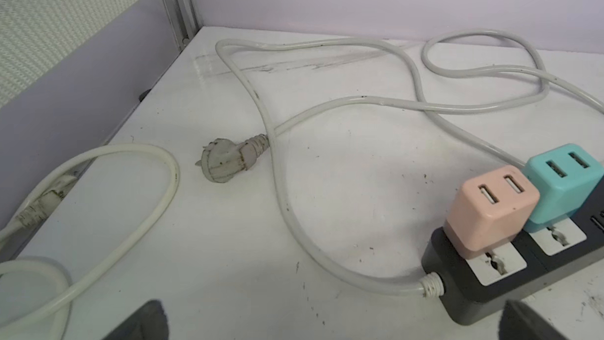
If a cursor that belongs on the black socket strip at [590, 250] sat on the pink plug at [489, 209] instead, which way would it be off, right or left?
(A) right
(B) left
B

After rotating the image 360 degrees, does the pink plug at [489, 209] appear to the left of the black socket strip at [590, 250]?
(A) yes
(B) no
A

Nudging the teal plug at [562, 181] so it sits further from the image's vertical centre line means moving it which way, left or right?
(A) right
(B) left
A

